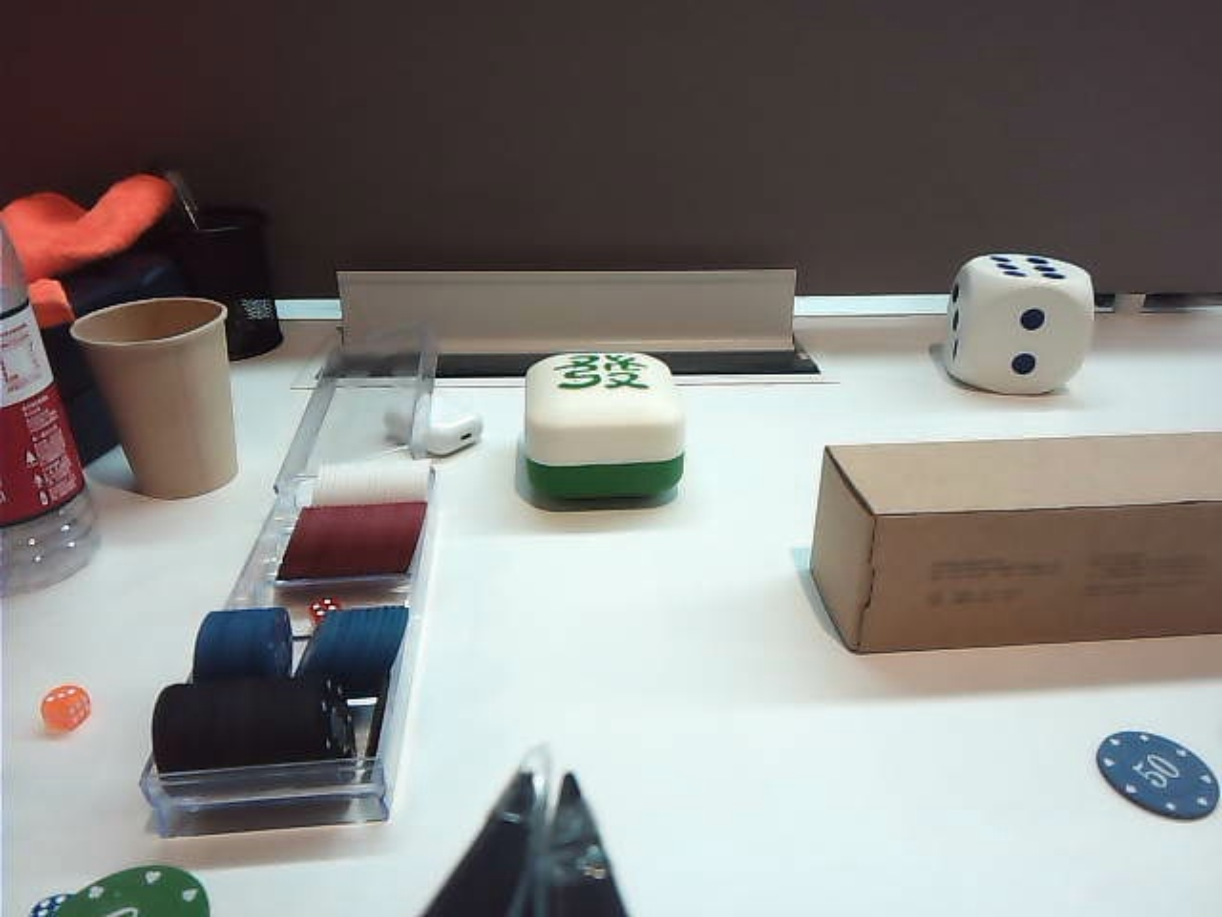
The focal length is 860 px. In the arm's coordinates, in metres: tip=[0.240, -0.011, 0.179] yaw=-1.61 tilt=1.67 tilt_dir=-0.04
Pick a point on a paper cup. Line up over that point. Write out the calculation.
Paper cup: at (155, 352)
Where the gripper would land: below the image
Error right in the image: about -0.229 m
Error up in the image: about 0.340 m
Image right, in the arm's axes = (cos(yaw), sin(yaw)) = (cos(-1.61), sin(-1.61)) = (-0.039, -0.999)
Image up, in the arm's axes = (-sin(yaw), cos(yaw)) = (0.999, -0.039)
Move = error right * image right + error up * image up = -0.229 * (-0.039, -0.999) + 0.340 * (0.999, -0.039) = (0.349, 0.216) m
Target = tip + move = (0.240, -0.011) + (0.349, 0.216) = (0.589, 0.205) m
Length of the move = sqrt(0.349^2 + 0.216^2) = 0.410 m
Lined up before moving (within 0.02 m)? 0.410 >= 0.02, so no
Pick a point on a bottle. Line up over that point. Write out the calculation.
Bottle: at (48, 535)
Where the gripper would land: below the image
Error right in the image: about -0.259 m
Error up in the image: about 0.273 m
Image right, in the arm's axes = (cos(yaw), sin(yaw)) = (cos(-1.61), sin(-1.61)) = (-0.039, -0.999)
Image up, in the arm's axes = (-sin(yaw), cos(yaw)) = (0.999, -0.039)
Move = error right * image right + error up * image up = -0.259 * (-0.039, -0.999) + 0.273 * (0.999, -0.039) = (0.283, 0.248) m
Target = tip + move = (0.240, -0.011) + (0.283, 0.248) = (0.523, 0.237) m
Length of the move = sqrt(0.283^2 + 0.248^2) = 0.376 m
Lined up before moving (within 0.02 m)? 0.376 >= 0.02, so no
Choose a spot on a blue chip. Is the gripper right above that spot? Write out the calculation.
Blue chip: at (1148, 768)
Where the gripper would land: below the image
Error right in the image: about 0.188 m
Error up in the image: about 0.171 m
Image right, in the arm's axes = (cos(yaw), sin(yaw)) = (cos(-1.61), sin(-1.61)) = (-0.039, -0.999)
Image up, in the arm's axes = (-sin(yaw), cos(yaw)) = (0.999, -0.039)
Move = error right * image right + error up * image up = 0.188 * (-0.039, -0.999) + 0.171 * (0.999, -0.039) = (0.163, -0.194) m
Target = tip + move = (0.240, -0.011) + (0.163, -0.194) = (0.403, -0.205) m
Length of the move = sqrt(0.163^2 + (-0.194)^2) = 0.253 m
Lined up (within 0.02 m)? 0.253 >= 0.02, so no
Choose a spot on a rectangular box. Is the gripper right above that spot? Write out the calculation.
Rectangular box: at (995, 543)
Where the gripper would land: below the image
Error right in the image: about 0.151 m
Error up in the image: about 0.236 m
Image right, in the arm's axes = (cos(yaw), sin(yaw)) = (cos(-1.61), sin(-1.61)) = (-0.039, -0.999)
Image up, in the arm's axes = (-sin(yaw), cos(yaw)) = (0.999, -0.039)
Move = error right * image right + error up * image up = 0.151 * (-0.039, -0.999) + 0.236 * (0.999, -0.039) = (0.230, -0.160) m
Target = tip + move = (0.240, -0.011) + (0.230, -0.160) = (0.470, -0.171) m
Length of the move = sqrt(0.230^2 + (-0.160)^2) = 0.280 m
Lined up (within 0.02 m)? 0.280 >= 0.02, so no
